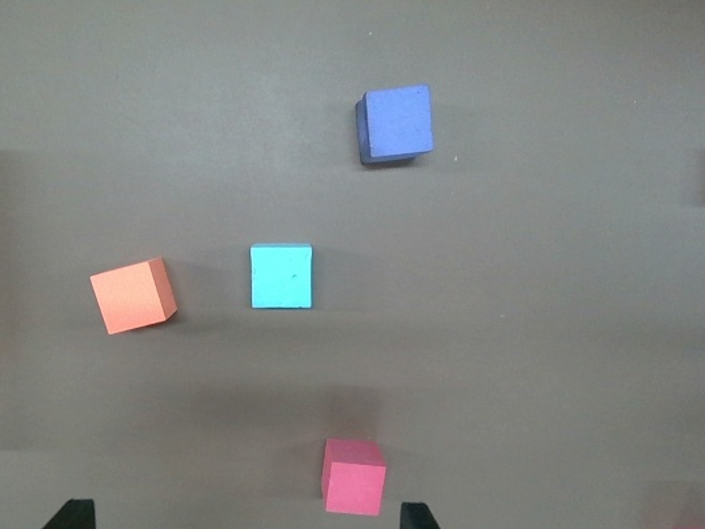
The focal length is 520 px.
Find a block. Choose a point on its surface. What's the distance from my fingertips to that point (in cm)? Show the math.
Where the fingertips would meet: pixel (250, 514), depth ≈ 16.4 cm
Block: pixel (353, 463), depth ≈ 54.5 cm
Forward = object depth - fingertip depth = 54.5 - 16.4 = 38.1 cm
Right of the fingertips ≈ 8.5 cm
Down from the fingertips ≈ 9.0 cm
Distance = √(forward² + right² + down²) = √(38.1² + 8.5² + 9.0²) = 40.1 cm
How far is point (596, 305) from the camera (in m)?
0.57
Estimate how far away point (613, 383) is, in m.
0.59
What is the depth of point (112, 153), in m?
0.53
